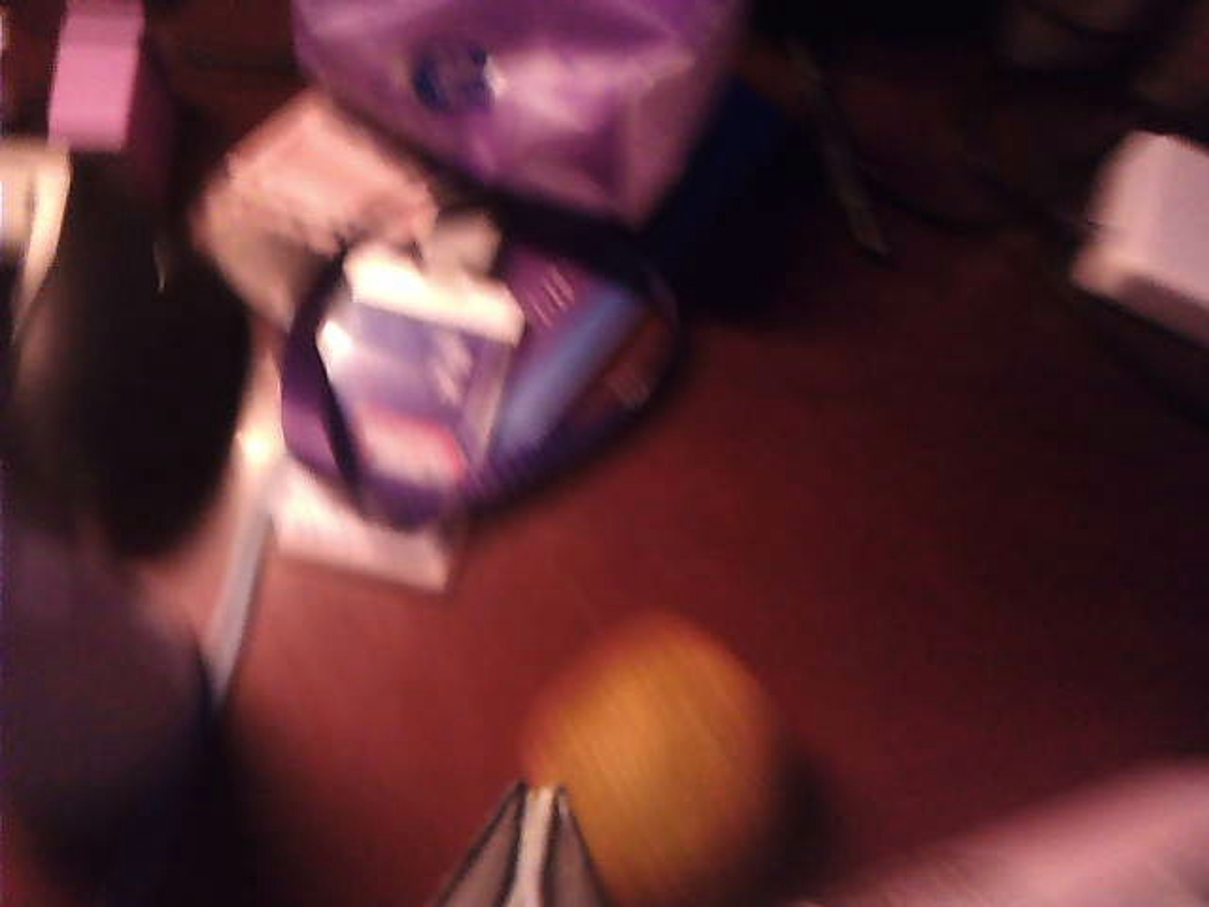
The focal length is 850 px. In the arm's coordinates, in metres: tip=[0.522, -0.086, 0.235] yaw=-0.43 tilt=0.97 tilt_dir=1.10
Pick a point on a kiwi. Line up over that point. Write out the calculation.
Kiwi: pixel (652, 754)
Going straight down, the gripper lands at: (537, 853)
Error right in the image: about 0.028 m
Error up in the image: about 0.022 m
Image right, in the arm's axes = (cos(yaw), sin(yaw)) = (cos(-0.43), sin(-0.43)) = (0.909, -0.417)
Image up, in the arm's axes = (-sin(yaw), cos(yaw)) = (0.417, 0.909)
Move = error right * image right + error up * image up = 0.028 * (0.909, -0.417) + 0.022 * (0.417, 0.909) = (0.035, 0.008) m
Goal = tip + move = (0.522, -0.086) + (0.035, 0.008) = (0.557, -0.078) m
Length of the move = sqrt(0.035^2 + 0.008^2) = 0.036 m
Lined up to begin with (within 0.02 m)? 0.036 >= 0.02, so no
